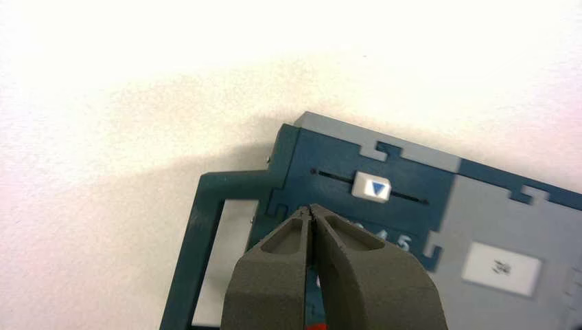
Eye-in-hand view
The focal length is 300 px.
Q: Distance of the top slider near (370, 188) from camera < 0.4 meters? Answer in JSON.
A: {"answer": true}
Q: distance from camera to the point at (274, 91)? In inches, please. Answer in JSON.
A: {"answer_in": 9.8}
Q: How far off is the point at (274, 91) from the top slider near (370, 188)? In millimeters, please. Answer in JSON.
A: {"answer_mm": 124}
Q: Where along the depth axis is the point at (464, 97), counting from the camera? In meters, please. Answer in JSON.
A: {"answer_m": 0.264}
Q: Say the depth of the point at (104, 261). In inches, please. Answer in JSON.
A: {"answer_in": 9.8}
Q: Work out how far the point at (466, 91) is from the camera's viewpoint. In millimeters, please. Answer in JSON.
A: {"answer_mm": 264}
